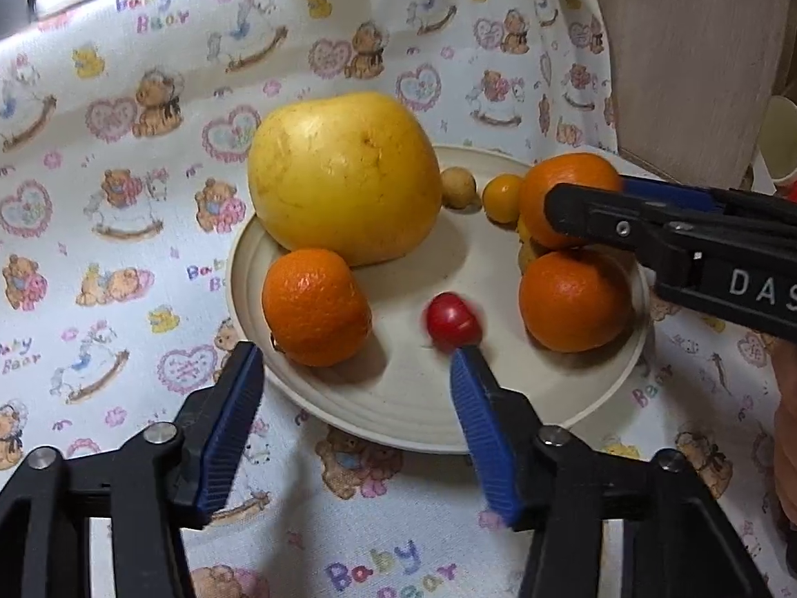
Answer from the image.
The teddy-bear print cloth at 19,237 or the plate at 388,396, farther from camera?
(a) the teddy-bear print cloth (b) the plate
a

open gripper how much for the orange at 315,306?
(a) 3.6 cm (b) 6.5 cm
a

